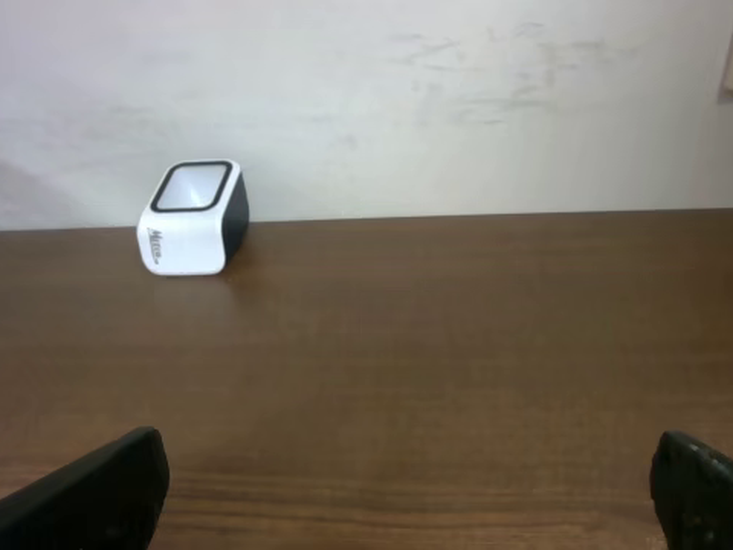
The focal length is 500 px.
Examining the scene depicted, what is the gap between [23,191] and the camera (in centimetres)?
68.2

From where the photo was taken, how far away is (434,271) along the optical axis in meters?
0.505

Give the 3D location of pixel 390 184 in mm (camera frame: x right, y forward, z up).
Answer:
(31, 618, 113)

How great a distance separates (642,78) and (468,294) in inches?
12.68

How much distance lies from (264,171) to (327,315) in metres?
0.259

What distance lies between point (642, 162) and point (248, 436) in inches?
20.83

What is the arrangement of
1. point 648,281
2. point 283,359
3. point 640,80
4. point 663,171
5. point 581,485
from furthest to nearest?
point 663,171 → point 640,80 → point 648,281 → point 283,359 → point 581,485

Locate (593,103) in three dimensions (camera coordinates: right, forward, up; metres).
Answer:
(0.259, 0.542, 0.196)

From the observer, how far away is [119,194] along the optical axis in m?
0.668

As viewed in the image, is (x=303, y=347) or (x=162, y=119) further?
(x=162, y=119)

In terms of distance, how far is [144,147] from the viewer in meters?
0.631

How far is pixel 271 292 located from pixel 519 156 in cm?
33.2

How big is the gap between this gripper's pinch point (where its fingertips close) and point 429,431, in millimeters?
236

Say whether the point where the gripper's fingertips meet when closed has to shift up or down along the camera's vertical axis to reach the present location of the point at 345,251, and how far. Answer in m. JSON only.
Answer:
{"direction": "up", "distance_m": 0.061}

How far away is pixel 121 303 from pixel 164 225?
87 millimetres

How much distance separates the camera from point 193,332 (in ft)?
1.468

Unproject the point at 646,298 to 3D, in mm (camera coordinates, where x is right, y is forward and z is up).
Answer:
(252, 425, -21)

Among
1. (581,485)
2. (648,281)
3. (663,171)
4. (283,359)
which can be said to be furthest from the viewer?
(663,171)

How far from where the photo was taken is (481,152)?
58.5cm

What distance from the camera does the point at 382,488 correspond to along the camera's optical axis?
286 millimetres

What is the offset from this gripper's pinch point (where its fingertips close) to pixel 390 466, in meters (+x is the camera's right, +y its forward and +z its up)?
(0.007, 0.204, -0.081)

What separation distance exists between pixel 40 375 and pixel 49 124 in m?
0.363

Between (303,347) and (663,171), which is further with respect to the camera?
(663,171)

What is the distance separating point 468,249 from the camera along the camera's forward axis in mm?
541

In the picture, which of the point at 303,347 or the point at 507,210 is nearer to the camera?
the point at 303,347

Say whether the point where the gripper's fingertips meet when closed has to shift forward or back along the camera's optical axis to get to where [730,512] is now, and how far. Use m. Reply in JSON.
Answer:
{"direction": "back", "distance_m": 0.026}

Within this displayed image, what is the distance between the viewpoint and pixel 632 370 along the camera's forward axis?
34.7 centimetres
